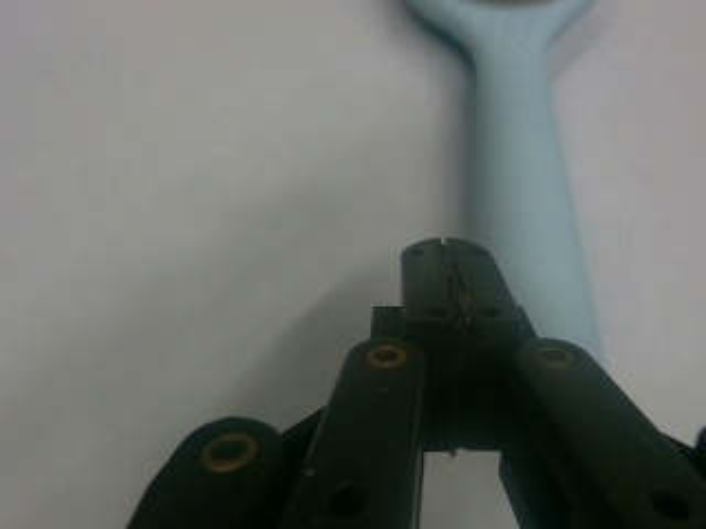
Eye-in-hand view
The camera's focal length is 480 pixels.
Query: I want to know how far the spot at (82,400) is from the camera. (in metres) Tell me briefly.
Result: The spot at (82,400) lies at roughly 0.135 metres from the camera.
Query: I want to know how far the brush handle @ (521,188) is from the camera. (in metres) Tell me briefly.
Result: The brush handle @ (521,188) lies at roughly 0.120 metres from the camera.
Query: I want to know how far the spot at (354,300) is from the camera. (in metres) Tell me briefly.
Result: The spot at (354,300) lies at roughly 0.136 metres from the camera.
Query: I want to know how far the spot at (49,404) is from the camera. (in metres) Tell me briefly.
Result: The spot at (49,404) lies at roughly 0.136 metres from the camera.
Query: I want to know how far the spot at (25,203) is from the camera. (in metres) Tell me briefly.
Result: The spot at (25,203) lies at roughly 0.154 metres from the camera.
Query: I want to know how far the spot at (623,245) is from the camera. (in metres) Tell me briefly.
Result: The spot at (623,245) lies at roughly 0.133 metres from the camera.
